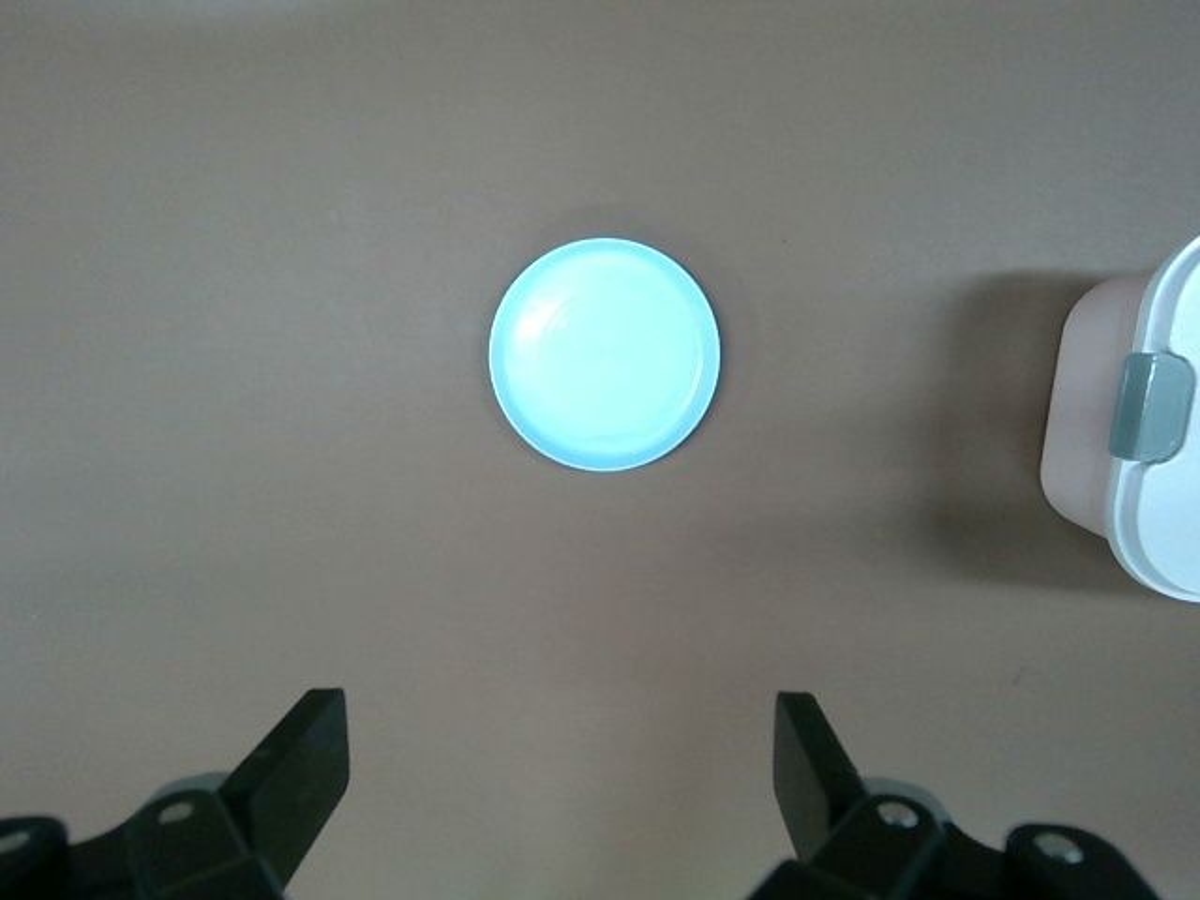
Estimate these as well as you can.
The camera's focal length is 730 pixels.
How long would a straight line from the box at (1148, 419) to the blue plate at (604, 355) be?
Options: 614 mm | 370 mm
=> 370 mm
